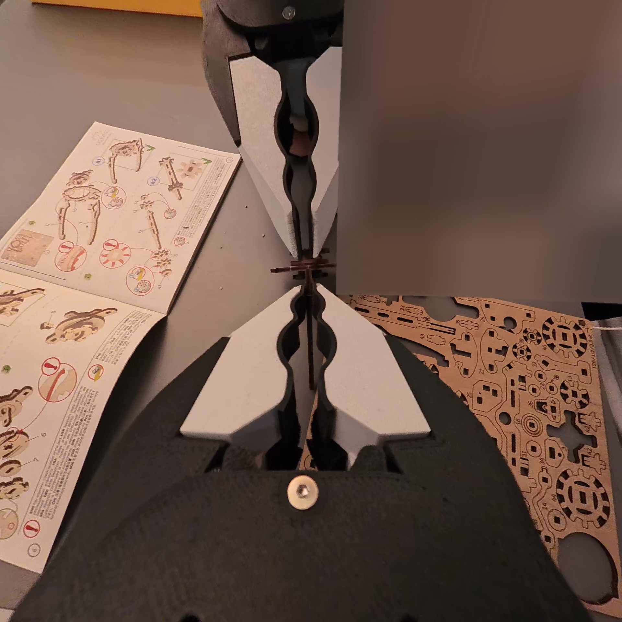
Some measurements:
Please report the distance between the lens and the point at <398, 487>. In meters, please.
Estimated at 0.051 m.
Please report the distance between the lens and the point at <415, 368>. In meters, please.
Estimated at 0.083 m.
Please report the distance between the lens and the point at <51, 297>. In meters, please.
Estimated at 0.176 m.
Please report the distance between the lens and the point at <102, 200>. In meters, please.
Estimated at 0.212 m.
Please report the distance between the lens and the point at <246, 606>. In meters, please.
Estimated at 0.038 m.
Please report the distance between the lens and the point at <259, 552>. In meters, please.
Estimated at 0.043 m.
